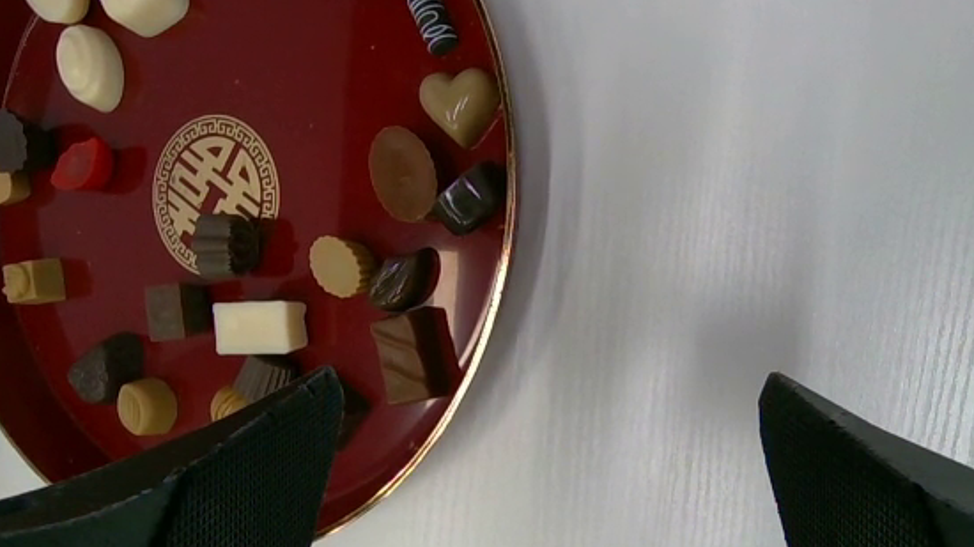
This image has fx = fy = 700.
The small dark chocolate at (115,363) is approximately 20 mm in width.
The estimate for the length of the small dark chocolate at (115,363) is 36 mm.
The distance of the red plate at (296,57) from the gold medallion at (216,165) is about 60 mm.
